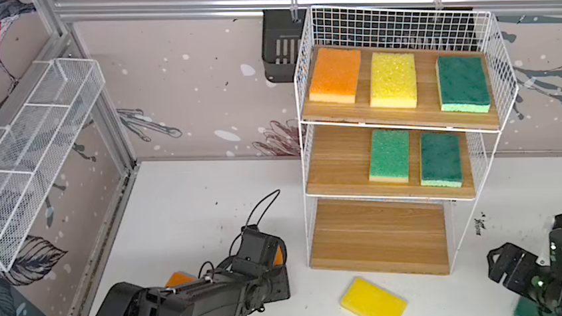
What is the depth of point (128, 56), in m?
1.061
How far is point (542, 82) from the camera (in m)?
1.117
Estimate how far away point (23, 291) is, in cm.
87.2
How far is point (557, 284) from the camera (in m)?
0.684
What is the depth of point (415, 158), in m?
0.878
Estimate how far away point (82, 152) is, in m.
1.087
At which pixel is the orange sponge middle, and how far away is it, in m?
(335, 78), 0.747 m
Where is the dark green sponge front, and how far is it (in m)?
(441, 155), 0.862 m
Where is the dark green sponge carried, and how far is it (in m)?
(463, 86), 0.734 m
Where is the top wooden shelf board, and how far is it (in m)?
(427, 109), 0.727 m
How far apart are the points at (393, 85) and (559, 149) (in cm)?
74.2
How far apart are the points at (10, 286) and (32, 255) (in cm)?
7.8
